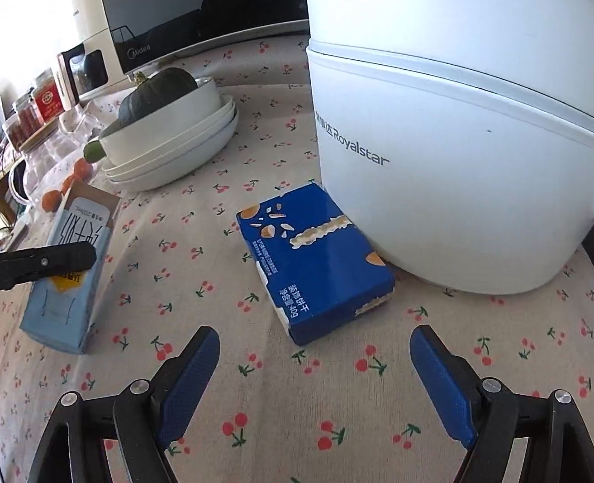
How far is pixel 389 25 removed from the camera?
7.1 cm

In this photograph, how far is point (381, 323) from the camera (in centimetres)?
13.6

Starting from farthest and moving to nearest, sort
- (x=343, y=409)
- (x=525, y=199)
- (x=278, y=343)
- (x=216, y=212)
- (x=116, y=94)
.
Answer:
1. (x=116, y=94)
2. (x=216, y=212)
3. (x=278, y=343)
4. (x=343, y=409)
5. (x=525, y=199)

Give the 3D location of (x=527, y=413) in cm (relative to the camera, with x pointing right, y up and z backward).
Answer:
(6.7, -5.0, -4.9)

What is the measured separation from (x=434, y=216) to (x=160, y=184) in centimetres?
24.7

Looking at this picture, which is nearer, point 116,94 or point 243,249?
point 243,249

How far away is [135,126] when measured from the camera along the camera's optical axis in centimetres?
21.1

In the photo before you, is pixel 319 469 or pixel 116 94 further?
pixel 116 94

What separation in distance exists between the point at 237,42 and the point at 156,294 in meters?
0.302

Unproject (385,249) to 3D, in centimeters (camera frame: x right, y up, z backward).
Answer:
(4.7, -0.4, -14.3)

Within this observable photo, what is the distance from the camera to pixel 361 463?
89mm

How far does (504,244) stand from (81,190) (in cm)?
25.8

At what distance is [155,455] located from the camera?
0.144 feet

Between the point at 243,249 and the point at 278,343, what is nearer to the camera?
the point at 278,343

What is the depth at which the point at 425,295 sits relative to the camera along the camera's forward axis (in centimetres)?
14.3

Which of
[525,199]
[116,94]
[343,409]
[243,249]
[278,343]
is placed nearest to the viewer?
[525,199]

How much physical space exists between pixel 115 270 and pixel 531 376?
0.964 feet

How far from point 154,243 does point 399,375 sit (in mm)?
199

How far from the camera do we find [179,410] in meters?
0.070

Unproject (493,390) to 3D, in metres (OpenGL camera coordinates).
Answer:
(0.058, -0.044, -0.059)

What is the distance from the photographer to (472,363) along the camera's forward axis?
0.362ft

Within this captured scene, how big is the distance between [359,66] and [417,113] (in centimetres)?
3.1

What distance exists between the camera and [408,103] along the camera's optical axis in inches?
3.41
